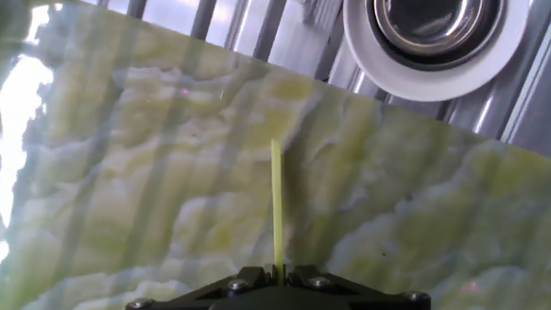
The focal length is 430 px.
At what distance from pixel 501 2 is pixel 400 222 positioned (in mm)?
139

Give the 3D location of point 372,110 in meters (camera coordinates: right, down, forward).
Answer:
(0.060, -0.028, 0.261)

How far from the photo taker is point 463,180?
26.5 cm

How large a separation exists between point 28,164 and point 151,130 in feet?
0.267

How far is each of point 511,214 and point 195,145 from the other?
8.02 inches

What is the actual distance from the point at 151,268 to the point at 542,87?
27.0cm

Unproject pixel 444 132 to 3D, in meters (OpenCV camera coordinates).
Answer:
(0.104, -0.014, 0.261)

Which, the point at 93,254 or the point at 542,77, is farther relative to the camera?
the point at 93,254

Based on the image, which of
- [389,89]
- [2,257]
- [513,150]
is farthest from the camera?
[2,257]

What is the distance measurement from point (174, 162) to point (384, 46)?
0.474ft

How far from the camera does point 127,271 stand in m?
0.281

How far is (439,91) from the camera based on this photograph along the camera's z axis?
241mm

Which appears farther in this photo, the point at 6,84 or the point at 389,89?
the point at 6,84

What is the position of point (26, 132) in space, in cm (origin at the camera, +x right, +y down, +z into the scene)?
(-15.5, -1.4, 27.2)

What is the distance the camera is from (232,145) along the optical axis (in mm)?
267

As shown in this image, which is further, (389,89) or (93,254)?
(93,254)

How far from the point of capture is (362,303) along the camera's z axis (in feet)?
0.389

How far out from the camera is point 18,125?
272mm

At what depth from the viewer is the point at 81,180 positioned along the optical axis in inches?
10.81

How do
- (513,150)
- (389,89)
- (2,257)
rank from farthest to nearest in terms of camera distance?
1. (2,257)
2. (513,150)
3. (389,89)

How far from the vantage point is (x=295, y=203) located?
27.1cm

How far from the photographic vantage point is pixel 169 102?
266 millimetres

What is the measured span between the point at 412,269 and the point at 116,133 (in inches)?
8.13
